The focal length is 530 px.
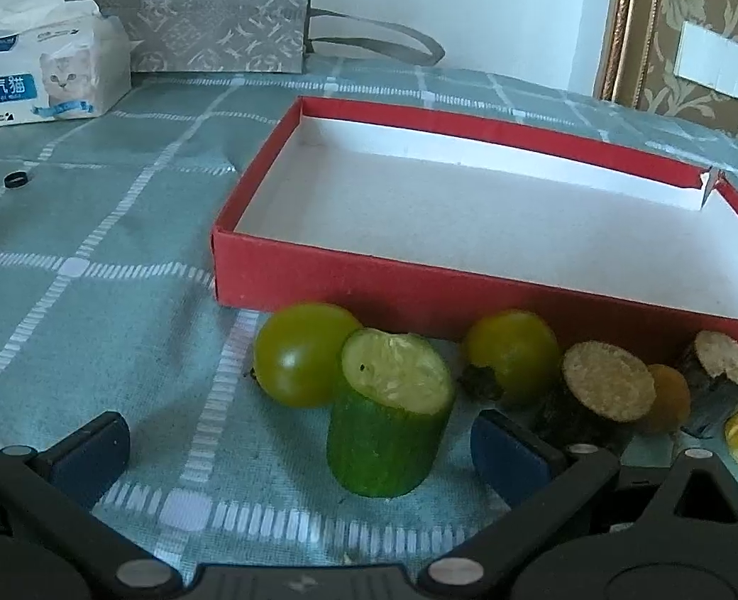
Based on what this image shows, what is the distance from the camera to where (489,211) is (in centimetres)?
29.7

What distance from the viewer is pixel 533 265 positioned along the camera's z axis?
10.13 inches

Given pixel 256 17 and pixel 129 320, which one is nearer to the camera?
pixel 129 320

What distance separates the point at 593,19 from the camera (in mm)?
672

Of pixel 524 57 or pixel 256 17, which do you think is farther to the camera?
pixel 524 57

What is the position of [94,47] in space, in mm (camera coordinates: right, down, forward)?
(-206, -195, 335)

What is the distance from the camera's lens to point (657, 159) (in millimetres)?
343

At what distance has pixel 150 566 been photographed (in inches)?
2.33

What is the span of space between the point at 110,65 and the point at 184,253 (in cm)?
25.9

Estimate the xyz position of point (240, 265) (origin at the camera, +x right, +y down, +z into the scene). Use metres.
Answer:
(-0.047, -0.013, 0.191)

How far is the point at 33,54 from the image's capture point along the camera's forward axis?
1.061 ft

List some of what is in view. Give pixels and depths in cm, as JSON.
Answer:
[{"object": "red box", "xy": [449, 292], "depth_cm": 18.8}]

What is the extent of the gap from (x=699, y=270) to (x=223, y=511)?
296 millimetres

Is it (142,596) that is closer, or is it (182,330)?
(142,596)

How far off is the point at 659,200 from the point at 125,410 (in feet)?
1.22

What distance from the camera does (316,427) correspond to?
0.542 ft

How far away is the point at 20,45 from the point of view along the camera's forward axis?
0.32 m

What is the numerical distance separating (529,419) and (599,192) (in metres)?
0.23
